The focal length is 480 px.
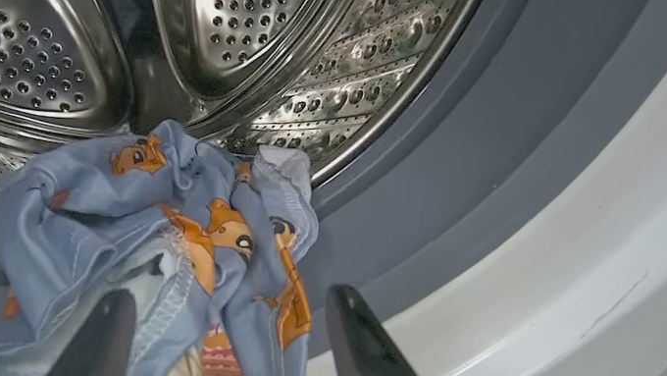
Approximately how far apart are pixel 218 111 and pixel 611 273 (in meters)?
0.388

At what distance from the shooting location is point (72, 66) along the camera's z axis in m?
0.439

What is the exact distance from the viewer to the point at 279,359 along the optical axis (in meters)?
0.150

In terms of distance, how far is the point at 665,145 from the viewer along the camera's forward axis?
19.1 cm

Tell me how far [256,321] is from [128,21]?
1.228 feet

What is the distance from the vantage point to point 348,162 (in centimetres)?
24.0

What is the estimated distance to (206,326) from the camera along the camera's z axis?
0.152 meters

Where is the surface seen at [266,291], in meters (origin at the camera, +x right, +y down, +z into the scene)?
(-0.023, 0.036, 0.166)

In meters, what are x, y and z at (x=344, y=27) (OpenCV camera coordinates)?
(0.008, -0.149, 0.474)

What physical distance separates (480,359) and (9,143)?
450mm

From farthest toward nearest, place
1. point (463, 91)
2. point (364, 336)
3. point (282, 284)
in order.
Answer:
point (463, 91) > point (282, 284) > point (364, 336)

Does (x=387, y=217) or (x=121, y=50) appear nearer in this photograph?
(x=387, y=217)

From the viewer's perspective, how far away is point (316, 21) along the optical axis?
19.15 inches

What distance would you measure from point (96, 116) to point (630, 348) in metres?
0.466

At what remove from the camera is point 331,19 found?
0.483m

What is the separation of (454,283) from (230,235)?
8.7 cm

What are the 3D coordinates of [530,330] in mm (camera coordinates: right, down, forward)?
(85, 64, 230)

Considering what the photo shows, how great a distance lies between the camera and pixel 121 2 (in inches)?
16.46

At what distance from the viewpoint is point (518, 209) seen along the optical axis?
0.589ft

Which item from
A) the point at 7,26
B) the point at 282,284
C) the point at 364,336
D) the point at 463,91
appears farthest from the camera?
the point at 7,26

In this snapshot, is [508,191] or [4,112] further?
[4,112]

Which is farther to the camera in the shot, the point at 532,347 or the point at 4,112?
the point at 4,112

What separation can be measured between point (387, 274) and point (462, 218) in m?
0.032
